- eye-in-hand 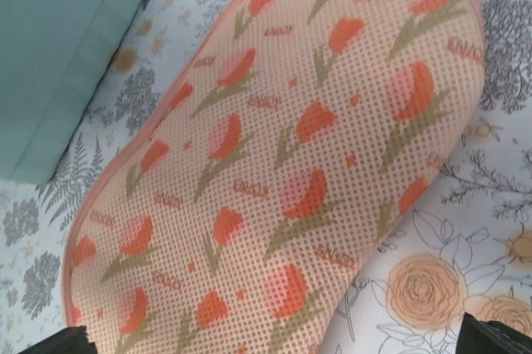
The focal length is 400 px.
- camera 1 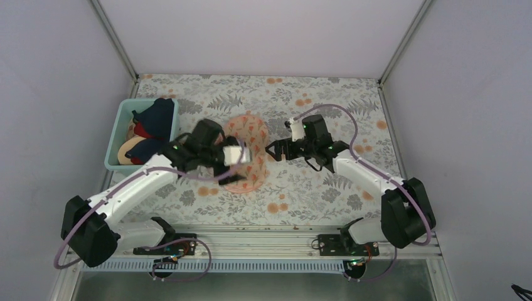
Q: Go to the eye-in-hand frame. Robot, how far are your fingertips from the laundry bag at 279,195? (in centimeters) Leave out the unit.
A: 11.9
